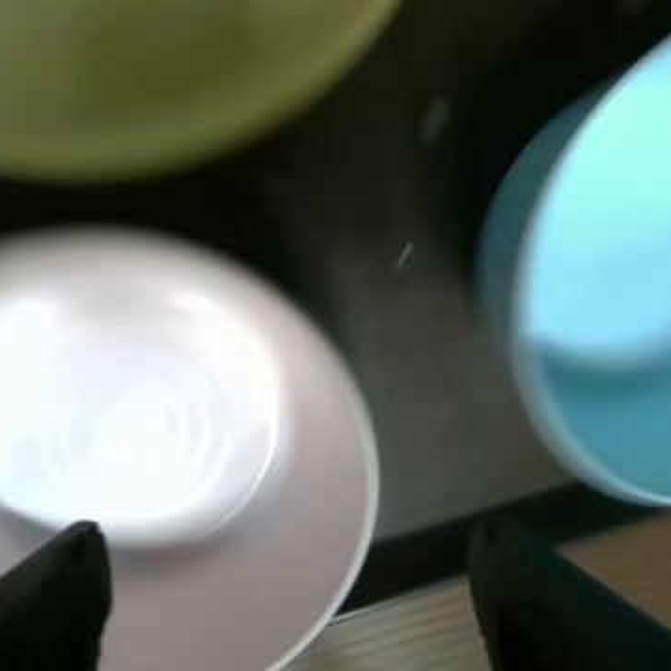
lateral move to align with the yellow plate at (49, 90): 59 millimetres to the left
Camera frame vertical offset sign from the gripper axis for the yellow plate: up
